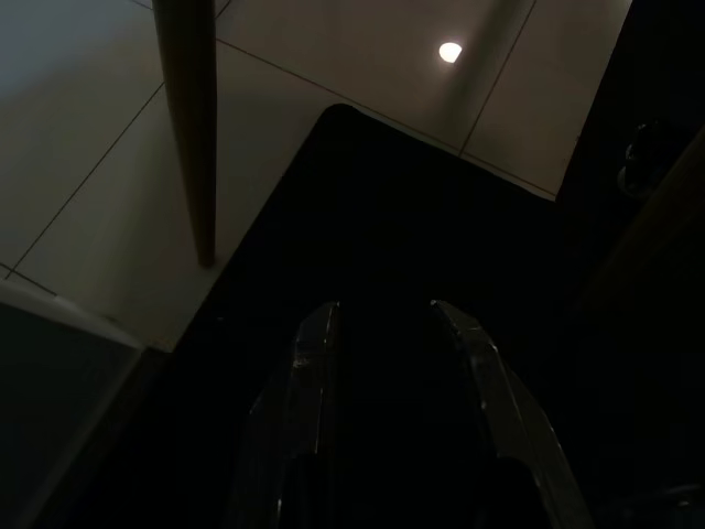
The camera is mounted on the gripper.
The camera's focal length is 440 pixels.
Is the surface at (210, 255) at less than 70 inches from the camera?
Yes
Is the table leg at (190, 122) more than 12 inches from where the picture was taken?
Yes
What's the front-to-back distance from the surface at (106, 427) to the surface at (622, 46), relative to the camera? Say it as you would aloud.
Fourteen inches
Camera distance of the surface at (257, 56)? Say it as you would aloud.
Thirty-five inches
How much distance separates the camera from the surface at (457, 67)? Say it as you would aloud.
Thirty-six inches
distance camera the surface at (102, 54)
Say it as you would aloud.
Thirty-three inches
